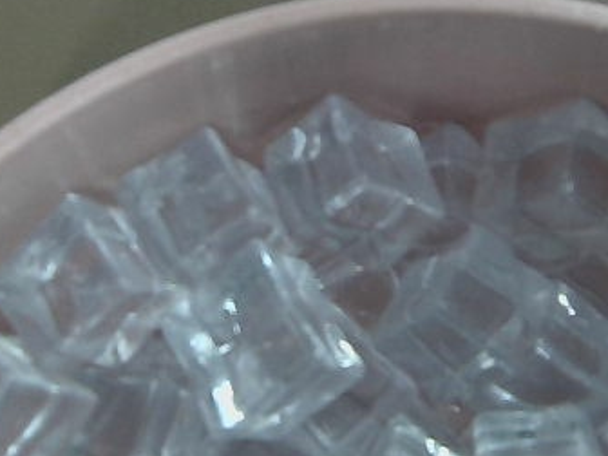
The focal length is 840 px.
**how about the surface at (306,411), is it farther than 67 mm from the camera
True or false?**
true

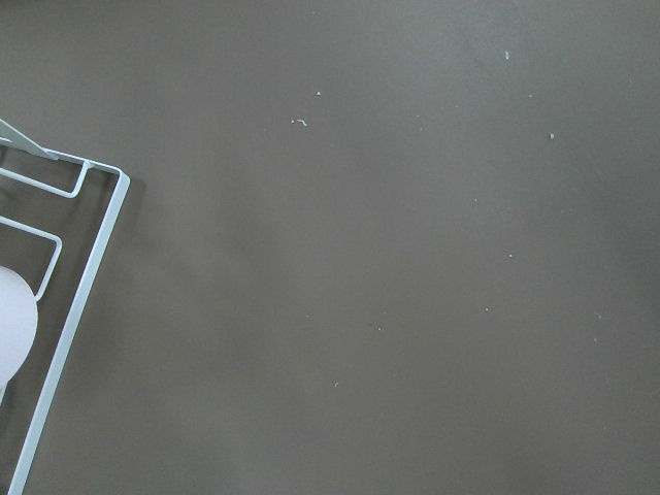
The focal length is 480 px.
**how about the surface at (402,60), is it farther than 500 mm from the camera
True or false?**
false

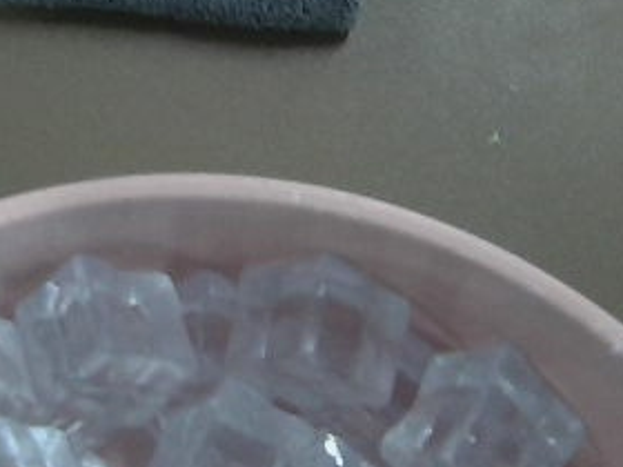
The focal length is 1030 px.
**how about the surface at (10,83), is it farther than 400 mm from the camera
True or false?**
false

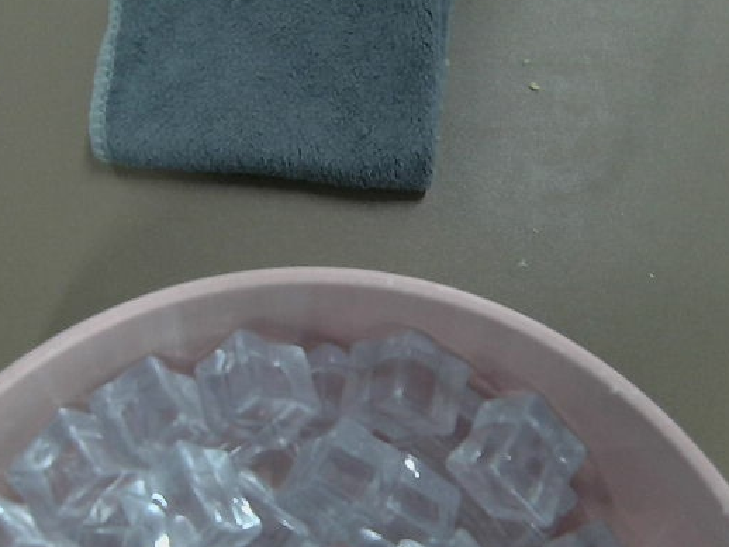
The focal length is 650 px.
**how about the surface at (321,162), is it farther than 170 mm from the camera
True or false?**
true

